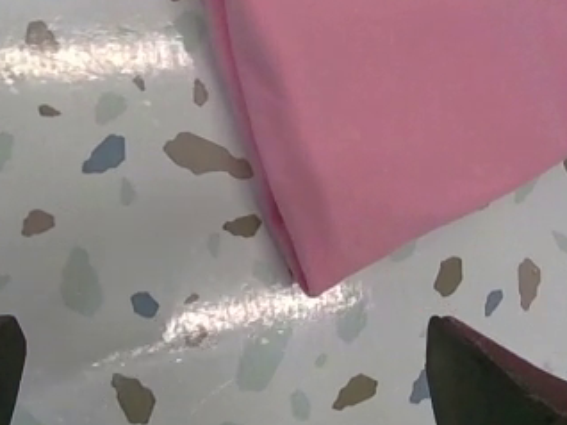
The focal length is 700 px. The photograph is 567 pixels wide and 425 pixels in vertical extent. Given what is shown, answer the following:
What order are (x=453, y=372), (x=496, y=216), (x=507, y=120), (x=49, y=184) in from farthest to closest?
(x=496, y=216) → (x=507, y=120) → (x=49, y=184) → (x=453, y=372)

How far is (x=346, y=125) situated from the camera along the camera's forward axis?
225 millimetres

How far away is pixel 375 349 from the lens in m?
0.258

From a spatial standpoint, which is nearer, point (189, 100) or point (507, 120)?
point (189, 100)

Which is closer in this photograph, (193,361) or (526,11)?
(193,361)

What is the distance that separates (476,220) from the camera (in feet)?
0.896

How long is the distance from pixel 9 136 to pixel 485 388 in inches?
6.09

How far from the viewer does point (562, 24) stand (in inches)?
10.50

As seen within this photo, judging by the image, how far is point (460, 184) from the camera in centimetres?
24.1

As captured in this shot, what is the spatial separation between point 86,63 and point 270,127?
2.36 inches

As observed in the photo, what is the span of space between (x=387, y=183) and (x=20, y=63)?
0.121 meters

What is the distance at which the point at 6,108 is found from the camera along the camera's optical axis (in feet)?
0.665

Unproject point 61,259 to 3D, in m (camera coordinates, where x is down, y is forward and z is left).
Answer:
(0.015, 0.211, 0.068)

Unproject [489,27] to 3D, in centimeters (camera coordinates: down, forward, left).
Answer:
(-6.6, 25.2, -7.4)

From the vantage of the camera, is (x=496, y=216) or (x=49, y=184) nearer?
(x=49, y=184)

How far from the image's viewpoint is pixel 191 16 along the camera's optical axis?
22.4 centimetres

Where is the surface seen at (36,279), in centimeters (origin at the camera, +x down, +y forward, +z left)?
(2.0, 20.9, 7.5)

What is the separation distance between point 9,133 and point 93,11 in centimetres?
4.5

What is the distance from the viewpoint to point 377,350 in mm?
258

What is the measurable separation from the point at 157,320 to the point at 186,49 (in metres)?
0.088

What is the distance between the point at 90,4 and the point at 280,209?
3.43 inches

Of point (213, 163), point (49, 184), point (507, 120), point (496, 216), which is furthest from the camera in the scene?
point (496, 216)

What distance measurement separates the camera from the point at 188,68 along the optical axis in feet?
0.735
